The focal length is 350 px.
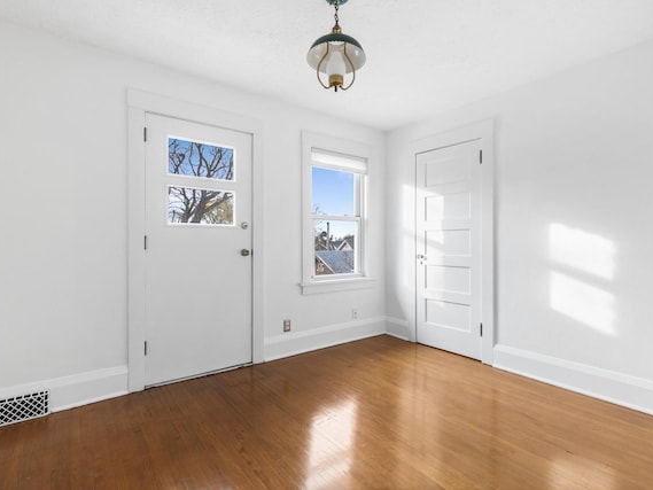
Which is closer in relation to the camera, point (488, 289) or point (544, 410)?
point (544, 410)

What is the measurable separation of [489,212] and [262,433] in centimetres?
263

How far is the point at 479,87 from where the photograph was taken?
3102mm

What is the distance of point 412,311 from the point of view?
4.01 metres

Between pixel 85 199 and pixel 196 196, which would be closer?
pixel 85 199

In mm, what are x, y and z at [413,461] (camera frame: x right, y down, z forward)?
(453, 1123, 1822)

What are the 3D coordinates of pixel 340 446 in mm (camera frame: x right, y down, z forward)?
(78, 1120, 1961)

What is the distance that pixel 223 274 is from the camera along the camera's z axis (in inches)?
123

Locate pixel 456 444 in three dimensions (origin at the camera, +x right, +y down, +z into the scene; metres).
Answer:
(0.73, 1.12, 1.97)

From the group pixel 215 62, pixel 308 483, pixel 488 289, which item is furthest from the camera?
pixel 488 289

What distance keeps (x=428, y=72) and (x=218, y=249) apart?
229 cm

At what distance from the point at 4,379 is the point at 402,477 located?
247 cm

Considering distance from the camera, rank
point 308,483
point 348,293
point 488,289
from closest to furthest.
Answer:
1. point 308,483
2. point 488,289
3. point 348,293

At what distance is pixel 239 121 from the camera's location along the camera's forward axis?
3.19 meters

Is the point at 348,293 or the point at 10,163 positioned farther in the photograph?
the point at 348,293

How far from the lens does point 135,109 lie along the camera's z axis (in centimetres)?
271

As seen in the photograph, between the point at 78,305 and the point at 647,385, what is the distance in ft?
12.9

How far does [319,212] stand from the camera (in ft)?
12.7

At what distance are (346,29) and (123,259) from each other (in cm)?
225

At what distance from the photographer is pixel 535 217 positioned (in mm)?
2956

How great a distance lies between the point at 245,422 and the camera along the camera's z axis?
2.24 metres

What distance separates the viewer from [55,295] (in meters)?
2.43

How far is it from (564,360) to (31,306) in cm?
386
